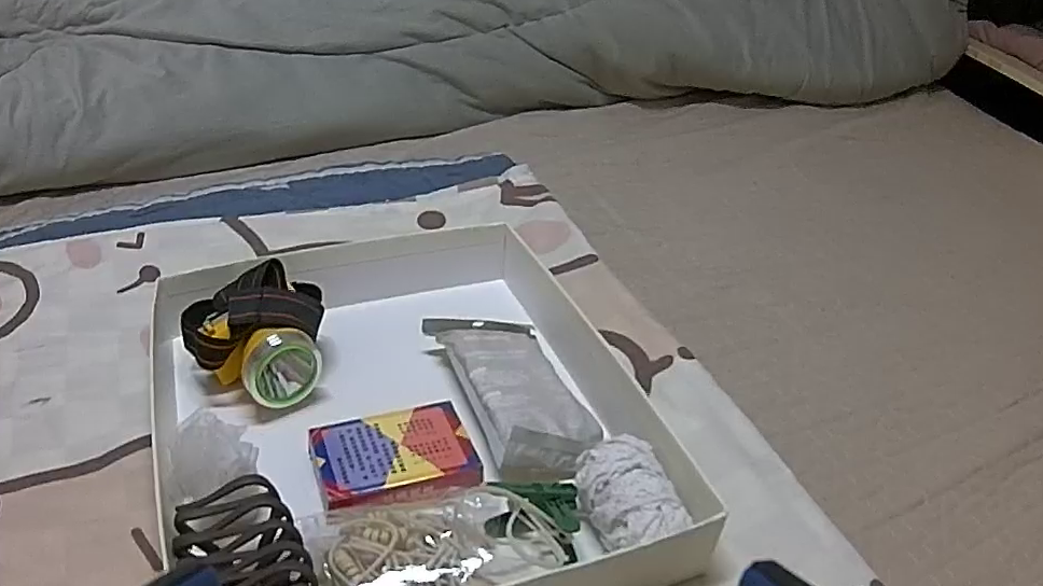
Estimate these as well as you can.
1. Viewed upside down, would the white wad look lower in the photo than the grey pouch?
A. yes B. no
B. no
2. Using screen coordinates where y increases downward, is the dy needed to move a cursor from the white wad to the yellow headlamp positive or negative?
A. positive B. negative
B. negative
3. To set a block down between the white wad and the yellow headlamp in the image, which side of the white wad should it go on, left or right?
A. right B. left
B. left
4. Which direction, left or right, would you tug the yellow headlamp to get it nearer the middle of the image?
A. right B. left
A. right
